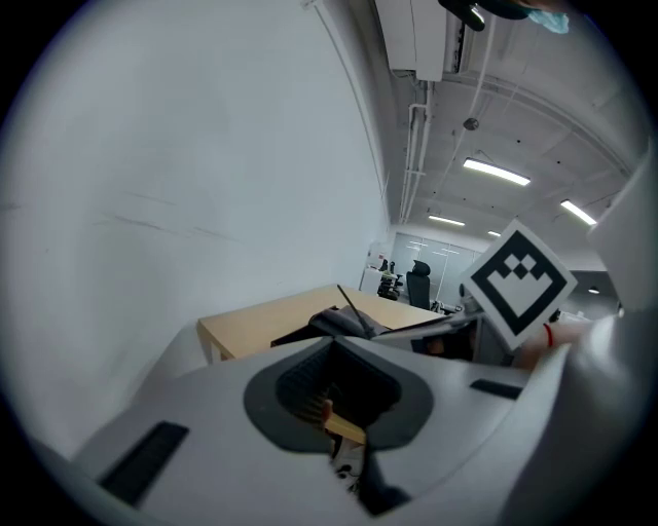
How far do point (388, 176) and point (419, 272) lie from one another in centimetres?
193.9

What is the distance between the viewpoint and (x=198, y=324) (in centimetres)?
32.7

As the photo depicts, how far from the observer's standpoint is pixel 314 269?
905 mm

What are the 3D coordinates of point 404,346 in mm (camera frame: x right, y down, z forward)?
(81, 91, 149)

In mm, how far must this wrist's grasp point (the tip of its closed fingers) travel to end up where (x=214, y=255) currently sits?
409

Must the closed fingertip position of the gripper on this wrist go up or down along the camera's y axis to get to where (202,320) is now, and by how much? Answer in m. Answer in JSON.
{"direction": "down", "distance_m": 0.098}

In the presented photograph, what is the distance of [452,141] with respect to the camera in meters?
1.867

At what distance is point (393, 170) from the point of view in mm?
2802

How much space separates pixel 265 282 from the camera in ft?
1.844

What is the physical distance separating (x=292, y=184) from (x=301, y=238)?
0.251 m

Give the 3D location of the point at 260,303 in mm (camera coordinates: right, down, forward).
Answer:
(-268, 152, 554)

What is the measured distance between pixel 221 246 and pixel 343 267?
3.816ft

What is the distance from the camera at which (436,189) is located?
351.4 cm

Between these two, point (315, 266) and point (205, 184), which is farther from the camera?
point (315, 266)

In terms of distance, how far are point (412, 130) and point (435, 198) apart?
351.2cm

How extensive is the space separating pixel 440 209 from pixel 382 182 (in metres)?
3.522

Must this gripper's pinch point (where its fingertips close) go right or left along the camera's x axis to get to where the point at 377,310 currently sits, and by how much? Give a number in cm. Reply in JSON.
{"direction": "right", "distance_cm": 22.9}

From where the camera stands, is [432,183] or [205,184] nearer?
[205,184]

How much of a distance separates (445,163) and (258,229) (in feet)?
12.877

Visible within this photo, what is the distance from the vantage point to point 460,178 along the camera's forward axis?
8.897 feet

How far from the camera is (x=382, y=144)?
1.750 metres

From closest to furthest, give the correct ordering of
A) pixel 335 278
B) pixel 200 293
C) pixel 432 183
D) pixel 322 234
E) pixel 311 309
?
pixel 200 293 < pixel 311 309 < pixel 322 234 < pixel 335 278 < pixel 432 183

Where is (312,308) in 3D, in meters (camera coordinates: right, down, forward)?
(-0.076, 0.183, 0.616)

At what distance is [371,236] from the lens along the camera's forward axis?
2346 mm

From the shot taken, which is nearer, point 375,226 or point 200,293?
point 200,293

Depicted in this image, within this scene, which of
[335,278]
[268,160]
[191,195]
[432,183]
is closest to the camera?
[191,195]

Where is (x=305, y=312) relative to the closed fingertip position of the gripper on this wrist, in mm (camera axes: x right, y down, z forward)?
(-102, 132, 457)
